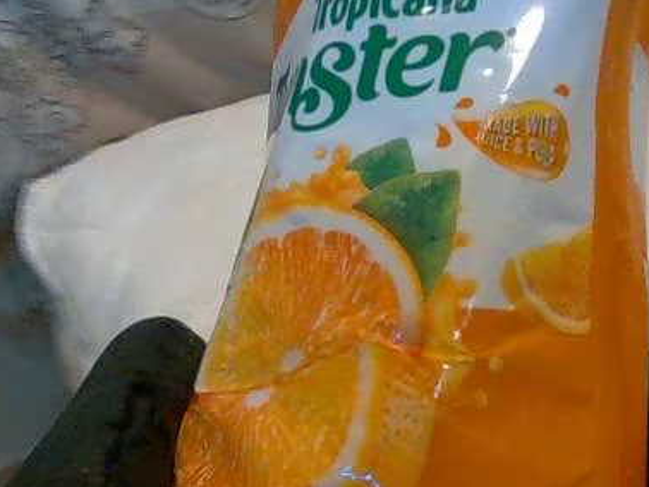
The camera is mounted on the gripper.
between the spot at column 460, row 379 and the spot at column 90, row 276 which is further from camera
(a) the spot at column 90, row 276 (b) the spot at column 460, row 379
(a) the spot at column 90, row 276
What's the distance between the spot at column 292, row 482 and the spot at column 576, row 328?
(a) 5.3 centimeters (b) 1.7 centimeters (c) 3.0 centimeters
(c) 3.0 centimeters
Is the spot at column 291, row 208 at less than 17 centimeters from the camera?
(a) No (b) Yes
(b) Yes
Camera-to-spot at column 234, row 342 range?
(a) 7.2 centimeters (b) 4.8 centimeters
(a) 7.2 centimeters
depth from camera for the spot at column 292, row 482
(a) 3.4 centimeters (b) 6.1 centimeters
(b) 6.1 centimeters
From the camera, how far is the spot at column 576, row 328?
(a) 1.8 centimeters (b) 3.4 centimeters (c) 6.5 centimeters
(c) 6.5 centimeters
